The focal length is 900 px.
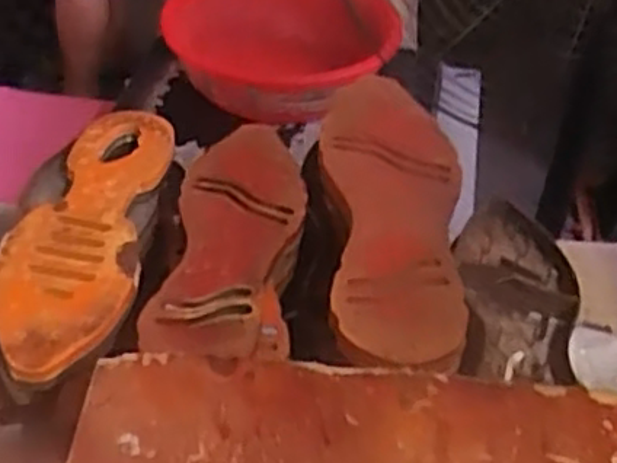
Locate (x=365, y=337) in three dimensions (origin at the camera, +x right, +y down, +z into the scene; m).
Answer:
(0.037, 0.069, 0.599)

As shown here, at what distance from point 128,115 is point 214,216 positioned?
0.145 meters

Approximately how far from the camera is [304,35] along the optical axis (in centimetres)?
171.0

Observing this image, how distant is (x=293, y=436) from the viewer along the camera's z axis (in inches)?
18.53

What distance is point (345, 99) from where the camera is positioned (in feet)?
2.725

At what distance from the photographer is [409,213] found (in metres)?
0.698

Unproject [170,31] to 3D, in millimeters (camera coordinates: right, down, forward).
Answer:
(-245, -357, 1589)

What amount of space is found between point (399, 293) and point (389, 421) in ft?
0.540

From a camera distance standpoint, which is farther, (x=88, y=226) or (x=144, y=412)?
(x=88, y=226)

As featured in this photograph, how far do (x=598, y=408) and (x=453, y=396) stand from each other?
7.6cm

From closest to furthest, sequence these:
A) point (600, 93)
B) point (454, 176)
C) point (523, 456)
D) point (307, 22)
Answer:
point (523, 456) < point (454, 176) < point (600, 93) < point (307, 22)

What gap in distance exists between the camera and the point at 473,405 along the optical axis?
1.617 ft

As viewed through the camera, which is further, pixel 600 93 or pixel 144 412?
pixel 600 93

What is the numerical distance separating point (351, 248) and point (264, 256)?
63mm

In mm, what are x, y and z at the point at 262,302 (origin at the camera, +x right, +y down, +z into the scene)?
(-32, 49, 626)

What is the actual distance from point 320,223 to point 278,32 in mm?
1047

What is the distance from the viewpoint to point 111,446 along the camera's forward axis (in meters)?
0.461

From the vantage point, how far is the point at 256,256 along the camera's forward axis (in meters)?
0.649

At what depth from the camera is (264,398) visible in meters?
0.484

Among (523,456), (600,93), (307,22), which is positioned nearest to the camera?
(523,456)

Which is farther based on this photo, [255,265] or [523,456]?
[255,265]

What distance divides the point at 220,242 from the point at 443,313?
0.558 ft

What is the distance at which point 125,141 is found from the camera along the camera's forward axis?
77.1 centimetres
